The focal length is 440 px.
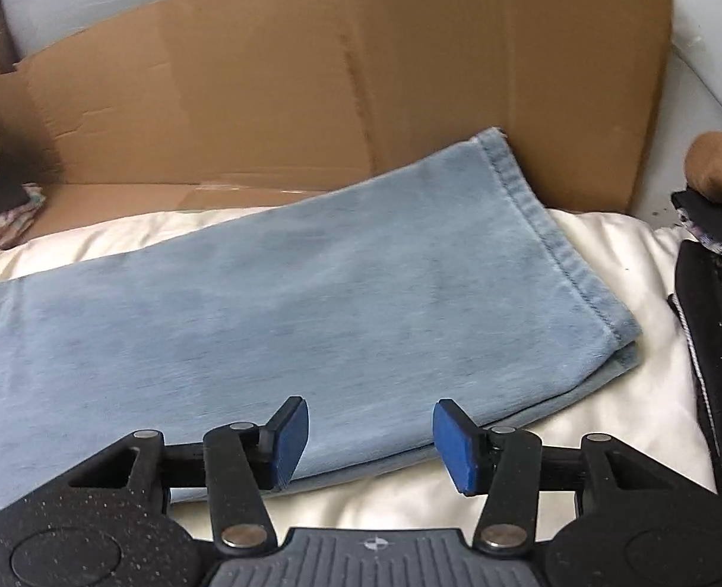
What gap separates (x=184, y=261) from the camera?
33.2cm

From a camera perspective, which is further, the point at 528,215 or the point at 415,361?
the point at 528,215

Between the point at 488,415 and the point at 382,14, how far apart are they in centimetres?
26.4

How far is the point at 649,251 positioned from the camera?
0.268 m

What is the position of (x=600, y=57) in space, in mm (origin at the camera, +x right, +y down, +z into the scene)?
(156, -157, 229)

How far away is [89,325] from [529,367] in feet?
1.019

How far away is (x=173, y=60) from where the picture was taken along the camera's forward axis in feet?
1.220

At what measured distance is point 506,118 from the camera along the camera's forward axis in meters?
0.296

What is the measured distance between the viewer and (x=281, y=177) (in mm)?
430

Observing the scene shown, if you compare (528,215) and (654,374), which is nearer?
(654,374)

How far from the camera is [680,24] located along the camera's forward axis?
207 mm

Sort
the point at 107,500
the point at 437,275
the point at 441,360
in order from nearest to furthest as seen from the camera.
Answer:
1. the point at 107,500
2. the point at 441,360
3. the point at 437,275

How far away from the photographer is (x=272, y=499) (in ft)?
0.661

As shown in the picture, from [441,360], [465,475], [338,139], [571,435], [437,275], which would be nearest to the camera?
[465,475]

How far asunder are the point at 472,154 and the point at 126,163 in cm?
44.3

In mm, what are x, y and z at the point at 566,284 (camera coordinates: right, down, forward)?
(119, -6, 237)

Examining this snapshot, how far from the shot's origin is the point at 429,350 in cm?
24.4

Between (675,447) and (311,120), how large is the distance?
0.364 meters

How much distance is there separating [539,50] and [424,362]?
8.51 inches

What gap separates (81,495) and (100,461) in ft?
0.040

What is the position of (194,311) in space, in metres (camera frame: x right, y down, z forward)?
(-0.116, 0.012, 0.293)

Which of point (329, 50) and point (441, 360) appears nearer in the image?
point (441, 360)

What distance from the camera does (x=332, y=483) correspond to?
0.653ft
